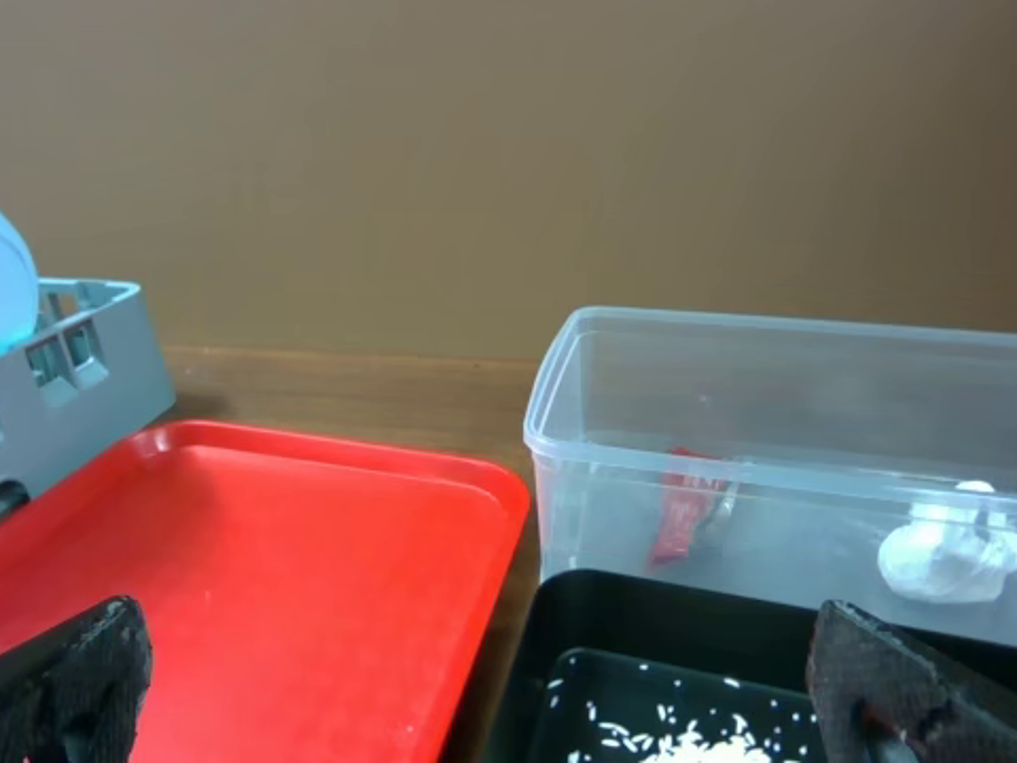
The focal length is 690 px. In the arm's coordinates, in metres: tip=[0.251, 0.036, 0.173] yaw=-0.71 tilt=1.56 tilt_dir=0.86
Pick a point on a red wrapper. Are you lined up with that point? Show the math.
Red wrapper: at (689, 490)
Going straight down, the gripper lands: below the picture
Offset right in the picture ≈ 0.085 m
Offset up in the picture ≈ 0.169 m
Picture right, in the arm's axes = (cos(yaw), sin(yaw)) = (cos(-0.71), sin(-0.71)) = (0.758, -0.652)
Picture up, in the arm's axes = (-sin(yaw), cos(yaw)) = (0.652, 0.758)
Move = offset right · picture right + offset up · picture up = 0.085 · (0.758, -0.652) + 0.169 · (0.652, 0.758) = (0.175, 0.073) m
New position = tip + move = (0.251, 0.036) + (0.175, 0.073) = (0.426, 0.109) m
Distance to move = √(0.175² + 0.073²) = 0.190 m
Lined up (within 0.02 m)? 0.190 ≥ 0.02, so no
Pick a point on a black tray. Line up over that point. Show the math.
Black tray: at (615, 622)
Going straight down, the gripper lands: below the picture
Offset right in the picture ≈ 0.060 m
Offset up in the picture ≈ 0.170 m
Picture right, in the arm's axes = (cos(yaw), sin(yaw)) = (cos(-0.71), sin(-0.71)) = (0.758, -0.652)
Picture up, in the arm's axes = (-sin(yaw), cos(yaw)) = (0.652, 0.758)
Move = offset right · picture right + offset up · picture up = 0.060 · (0.758, -0.652) + 0.170 · (0.652, 0.758) = (0.156, 0.090) m
New position = tip + move = (0.251, 0.036) + (0.156, 0.090) = (0.407, 0.126) m
Distance to move = √(0.156² + 0.090²) = 0.180 m
Lined up already (within 0.02 m)? 0.180 ≥ 0.02, so no
